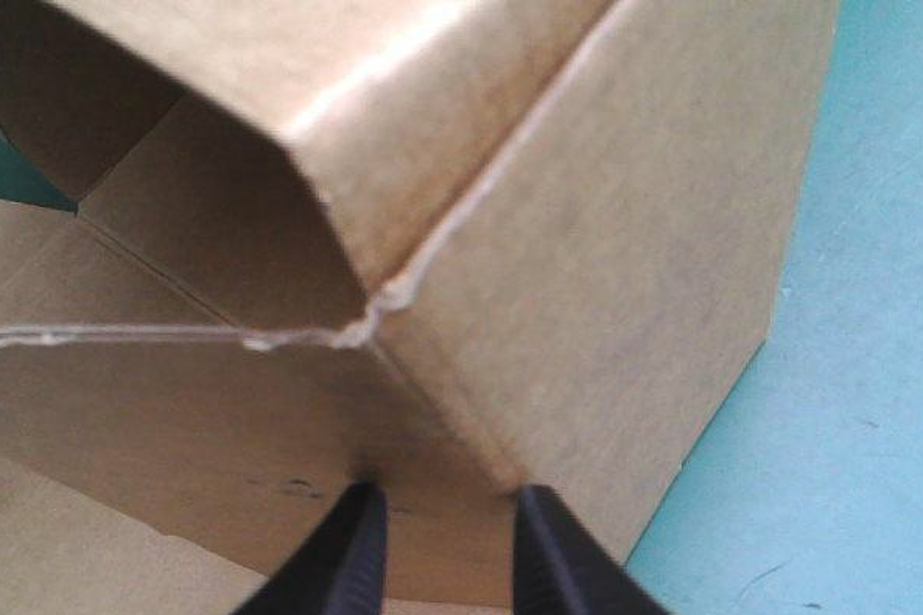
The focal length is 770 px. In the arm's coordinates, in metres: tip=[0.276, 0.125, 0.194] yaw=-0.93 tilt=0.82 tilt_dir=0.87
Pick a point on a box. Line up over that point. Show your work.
Box: at (447, 253)
Where the gripper would land: (478, 563)
Error right in the picture ≈ 0.012 m, after correcting for the viewing angle (in raw pixels, the point is left of the landing spot)
Error up in the picture ≈ 0.017 m
Picture right, in the arm's axes = (cos(yaw), sin(yaw)) = (cos(-0.93), sin(-0.93)) = (0.598, -0.802)
Picture up, in the arm's axes = (-sin(yaw), cos(yaw)) = (0.802, 0.598)
Move = error right × picture right + error up × picture up = 0.012 × (0.598, -0.802) + 0.017 × (0.802, 0.598) = (0.021, 0.001) m
Target = tip + move = (0.276, 0.125) + (0.021, 0.001) = (0.297, 0.126) m
Length of the move = √(0.021² + 0.001²) = 0.021 m
Lined up before moving (within 0.02 m)? 0.021 ≥ 0.02, so no
